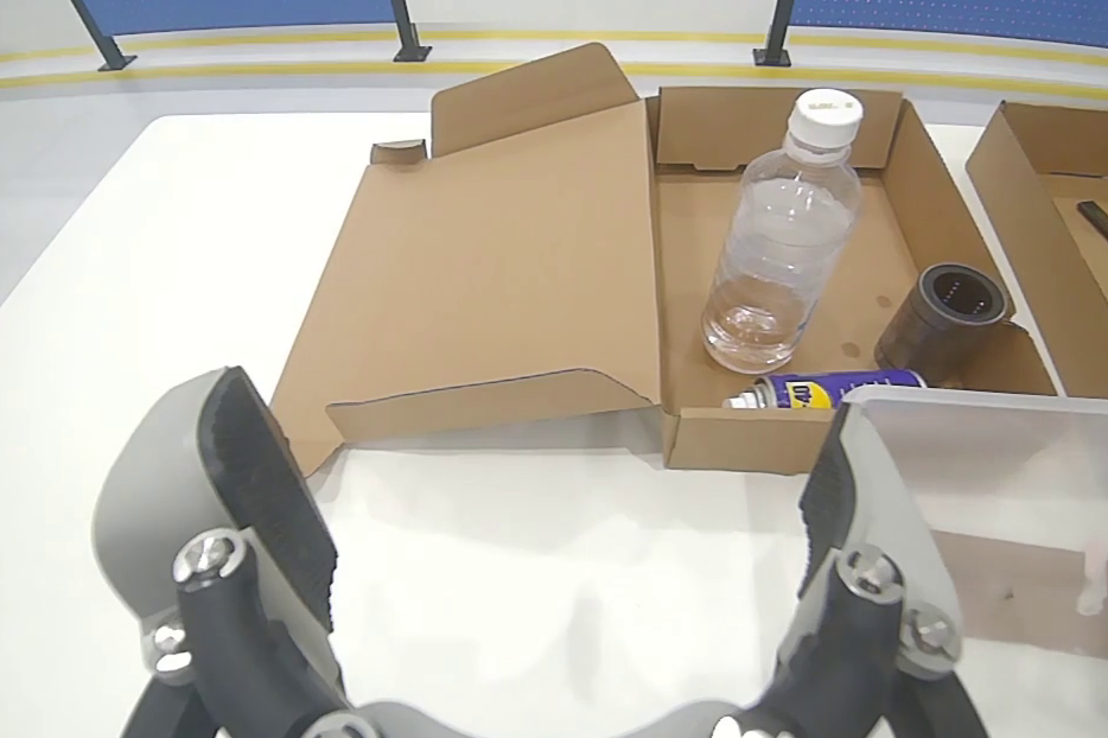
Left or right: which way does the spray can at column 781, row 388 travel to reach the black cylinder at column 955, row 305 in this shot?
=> right
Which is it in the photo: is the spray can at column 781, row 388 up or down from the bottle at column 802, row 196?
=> down
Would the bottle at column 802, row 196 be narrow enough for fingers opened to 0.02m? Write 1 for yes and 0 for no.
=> 0
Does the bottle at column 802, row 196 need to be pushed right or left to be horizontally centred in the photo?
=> left
